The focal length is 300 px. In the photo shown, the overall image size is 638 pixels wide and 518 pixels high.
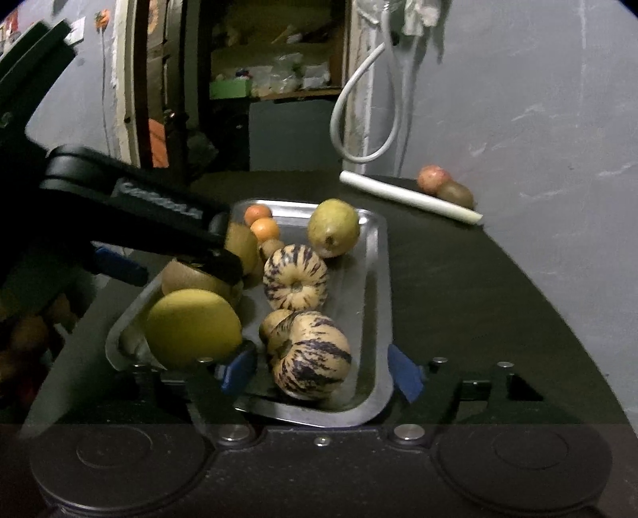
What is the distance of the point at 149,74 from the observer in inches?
44.90

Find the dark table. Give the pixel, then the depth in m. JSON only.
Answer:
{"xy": [458, 287], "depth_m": 0.280}

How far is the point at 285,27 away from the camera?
147.5 cm

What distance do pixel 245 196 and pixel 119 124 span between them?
0.648 meters

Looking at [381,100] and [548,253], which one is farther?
[381,100]

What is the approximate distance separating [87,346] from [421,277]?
31.7 cm

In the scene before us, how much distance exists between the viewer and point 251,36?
1.488 m

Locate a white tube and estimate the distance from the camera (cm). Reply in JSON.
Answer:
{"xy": [410, 197], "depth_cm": 44.4}

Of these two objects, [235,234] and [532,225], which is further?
[532,225]

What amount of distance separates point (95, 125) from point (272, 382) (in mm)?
999

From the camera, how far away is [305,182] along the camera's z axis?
1.716 feet

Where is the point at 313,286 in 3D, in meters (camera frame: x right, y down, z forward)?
(-0.006, 0.009, 0.211)

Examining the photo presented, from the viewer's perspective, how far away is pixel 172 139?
1326 mm

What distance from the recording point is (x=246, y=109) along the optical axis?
1.755m

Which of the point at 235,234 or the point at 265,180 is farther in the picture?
the point at 265,180

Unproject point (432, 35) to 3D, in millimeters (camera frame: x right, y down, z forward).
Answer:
(245, -532, 475)

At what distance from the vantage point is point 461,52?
387 mm

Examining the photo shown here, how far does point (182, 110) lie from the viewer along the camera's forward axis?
1.261 metres

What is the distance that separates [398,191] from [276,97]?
0.916 m
